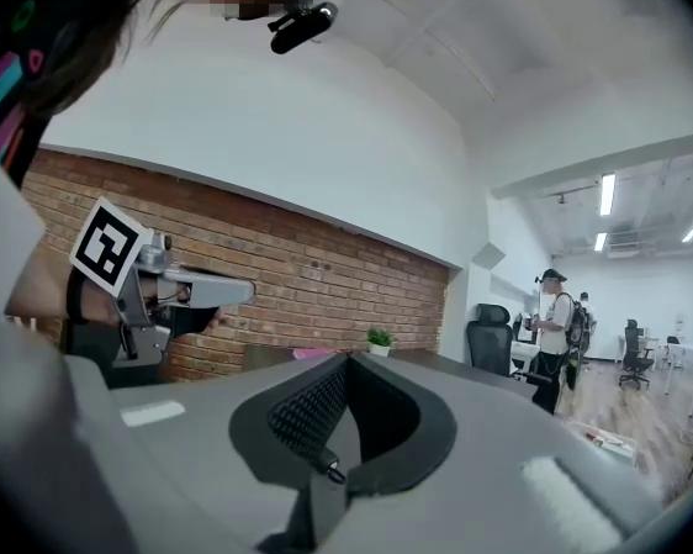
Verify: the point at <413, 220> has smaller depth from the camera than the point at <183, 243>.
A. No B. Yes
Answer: A
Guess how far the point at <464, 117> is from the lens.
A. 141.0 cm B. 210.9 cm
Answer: A
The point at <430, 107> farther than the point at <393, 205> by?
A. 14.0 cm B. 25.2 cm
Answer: B
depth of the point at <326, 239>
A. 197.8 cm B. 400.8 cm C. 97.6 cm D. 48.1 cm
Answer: C
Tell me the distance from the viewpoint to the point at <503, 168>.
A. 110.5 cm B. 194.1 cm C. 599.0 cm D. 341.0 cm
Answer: A
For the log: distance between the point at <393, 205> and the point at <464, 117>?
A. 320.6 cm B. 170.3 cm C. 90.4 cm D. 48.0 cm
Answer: B
